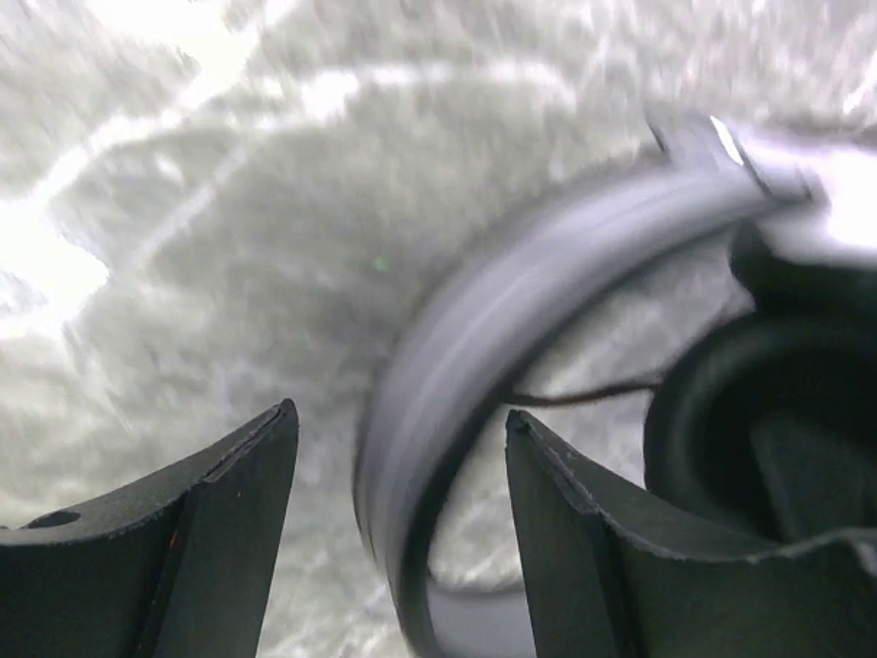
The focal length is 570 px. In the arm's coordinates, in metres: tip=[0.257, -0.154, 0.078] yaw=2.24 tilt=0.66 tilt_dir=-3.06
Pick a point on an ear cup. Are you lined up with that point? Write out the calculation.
Ear cup: at (810, 366)
Going straight down, the gripper lands at: (334, 340)
Offset right in the picture ≈ 0.129 m
Offset up in the picture ≈ 0.004 m
Picture right, in the arm's axes = (cos(yaw), sin(yaw)) = (cos(2.24), sin(2.24)) = (-0.620, 0.784)
Picture up, in the arm's axes = (-sin(yaw), cos(yaw)) = (-0.784, -0.620)
Move = offset right · picture right + offset up · picture up = 0.129 · (-0.620, 0.784) + 0.004 · (-0.784, -0.620) = (-0.083, 0.099) m
New position = tip + move = (0.257, -0.154) + (-0.083, 0.099) = (0.174, -0.055) m
Distance to move = √((-0.083)² + 0.099²) = 0.129 m
Lined up (within 0.02 m)? 0.129 ≥ 0.02, so no
